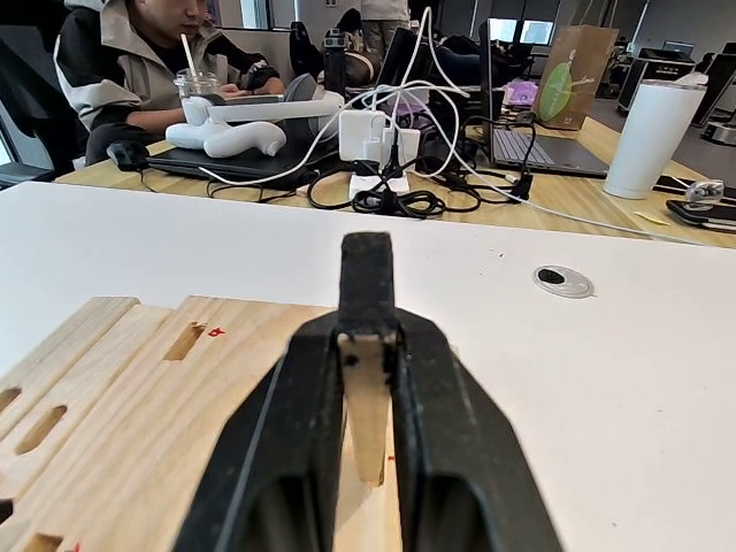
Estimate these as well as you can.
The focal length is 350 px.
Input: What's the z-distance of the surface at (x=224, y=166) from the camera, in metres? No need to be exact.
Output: 0.56 metres
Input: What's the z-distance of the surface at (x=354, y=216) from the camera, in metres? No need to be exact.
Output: 0.47 metres
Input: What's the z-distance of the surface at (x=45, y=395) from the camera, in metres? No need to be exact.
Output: 0.20 metres
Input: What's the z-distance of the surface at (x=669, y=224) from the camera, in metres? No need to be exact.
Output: 0.51 metres
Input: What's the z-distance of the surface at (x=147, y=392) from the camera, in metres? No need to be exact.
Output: 0.20 metres
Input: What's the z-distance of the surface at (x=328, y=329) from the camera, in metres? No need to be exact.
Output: 0.08 metres
